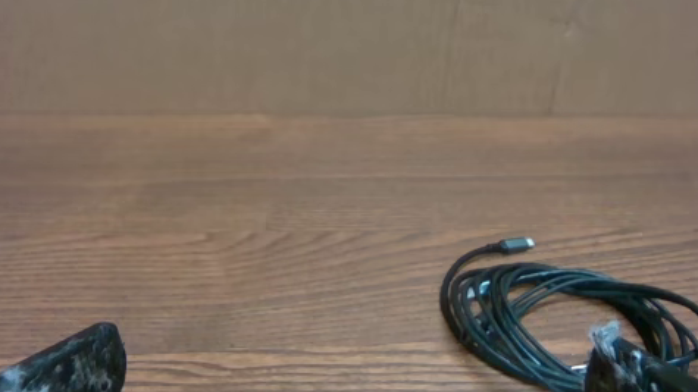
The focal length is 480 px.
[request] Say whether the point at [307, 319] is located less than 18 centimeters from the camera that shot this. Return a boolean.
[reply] false
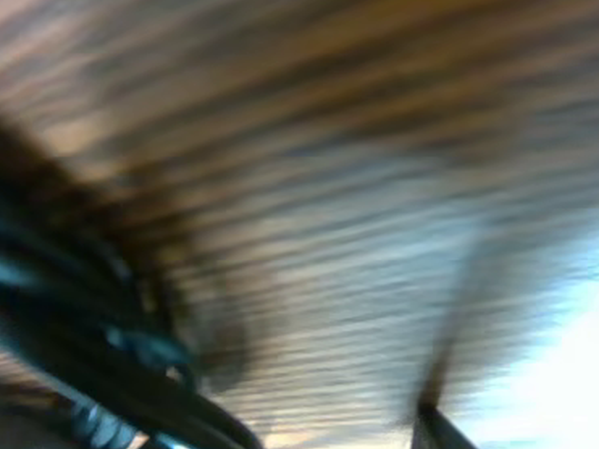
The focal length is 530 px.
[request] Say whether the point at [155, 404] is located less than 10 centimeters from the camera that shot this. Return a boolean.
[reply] true
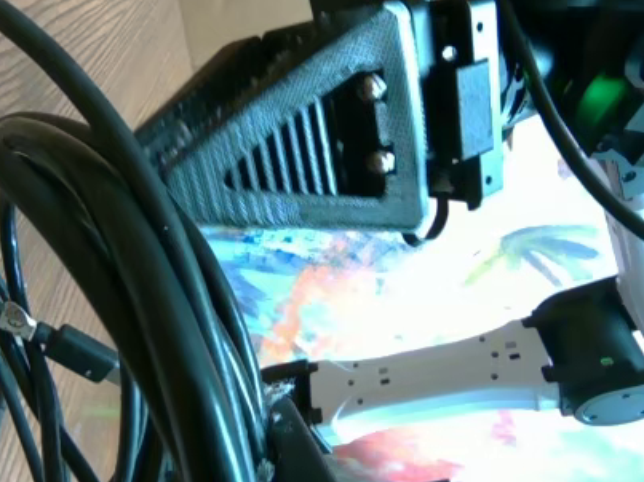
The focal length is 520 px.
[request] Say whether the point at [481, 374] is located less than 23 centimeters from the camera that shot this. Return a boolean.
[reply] false
